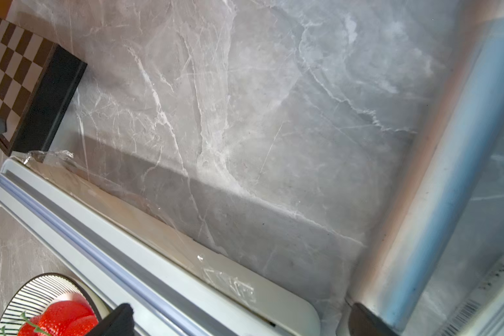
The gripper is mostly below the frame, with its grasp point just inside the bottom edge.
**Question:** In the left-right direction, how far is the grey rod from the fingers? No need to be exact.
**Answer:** The lateral offset of the grey rod from the gripper fingertips is 0.13 meters right.

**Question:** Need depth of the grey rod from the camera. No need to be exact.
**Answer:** The estimated depth of the grey rod from the camera is 0.11 meters.

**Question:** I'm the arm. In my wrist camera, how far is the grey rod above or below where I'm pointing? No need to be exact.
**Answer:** To bring the jaws onto the grey rod vertically in the wrist view, the gripper should travel 0.10 meters up.

